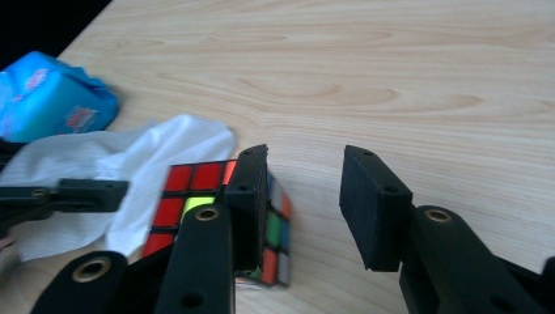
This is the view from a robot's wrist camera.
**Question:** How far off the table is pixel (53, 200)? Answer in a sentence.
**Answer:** It's 61 millimetres up.

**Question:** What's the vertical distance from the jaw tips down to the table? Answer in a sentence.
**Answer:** The drop is 66 millimetres.

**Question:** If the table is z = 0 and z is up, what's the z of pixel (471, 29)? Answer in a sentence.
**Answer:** It's 0 millimetres up.

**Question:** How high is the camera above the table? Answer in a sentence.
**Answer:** It's 163 millimetres up.

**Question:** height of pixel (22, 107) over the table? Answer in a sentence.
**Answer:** It's 63 millimetres up.

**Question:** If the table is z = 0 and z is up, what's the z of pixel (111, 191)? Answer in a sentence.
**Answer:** Its height is 47 millimetres.

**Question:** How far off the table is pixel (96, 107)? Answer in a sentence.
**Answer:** It's 23 millimetres up.

